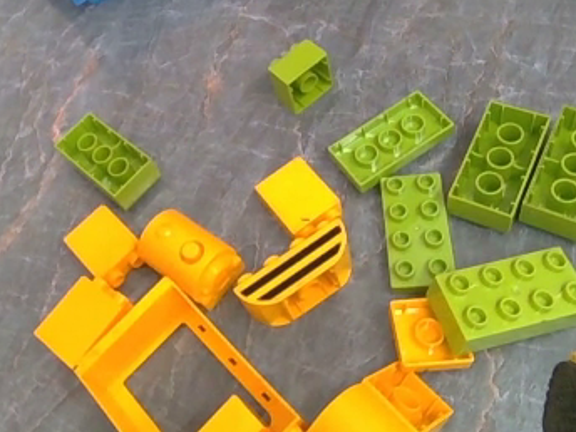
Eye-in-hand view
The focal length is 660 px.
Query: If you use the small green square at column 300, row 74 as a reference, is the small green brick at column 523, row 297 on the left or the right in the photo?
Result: Right
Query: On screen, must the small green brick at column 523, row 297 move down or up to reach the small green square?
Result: Up
